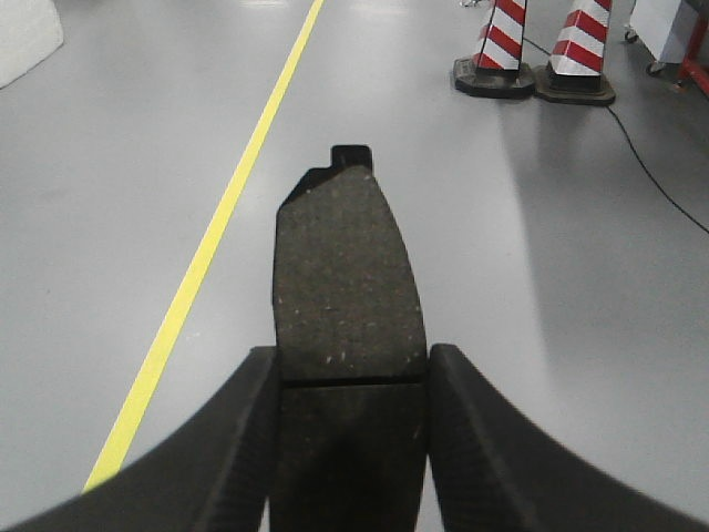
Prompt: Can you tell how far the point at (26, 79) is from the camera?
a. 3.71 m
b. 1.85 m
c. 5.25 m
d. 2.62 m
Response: d

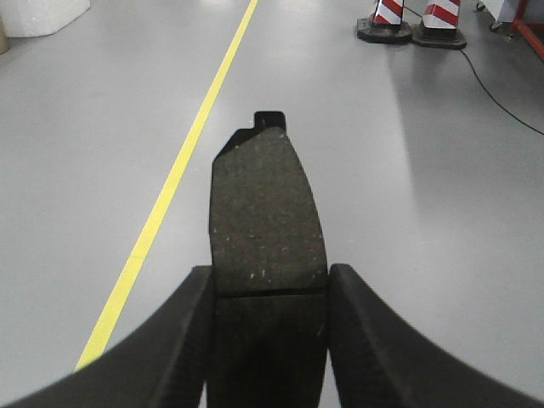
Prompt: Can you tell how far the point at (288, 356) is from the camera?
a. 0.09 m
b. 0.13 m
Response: b

